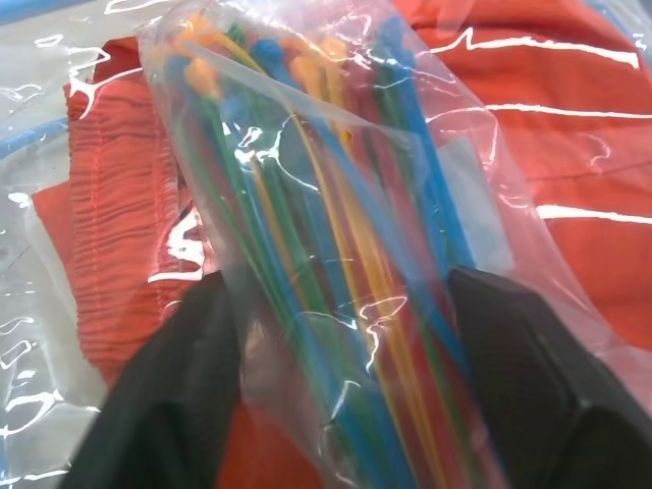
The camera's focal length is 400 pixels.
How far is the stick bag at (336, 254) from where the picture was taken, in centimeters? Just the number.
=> 8.9
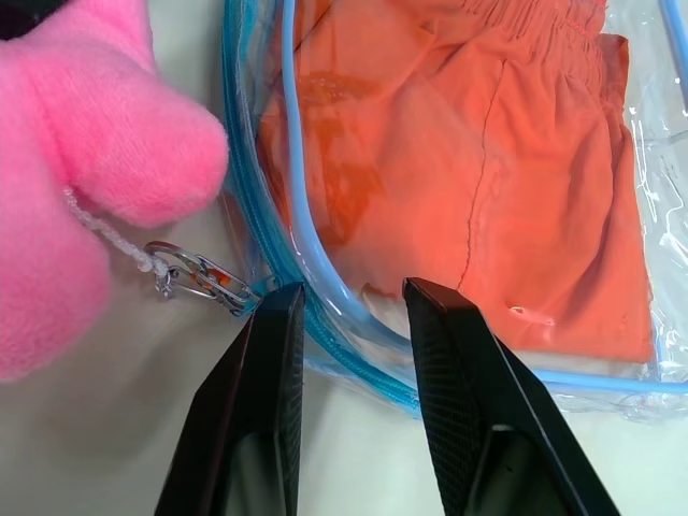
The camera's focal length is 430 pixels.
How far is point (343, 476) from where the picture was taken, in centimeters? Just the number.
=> 11.4
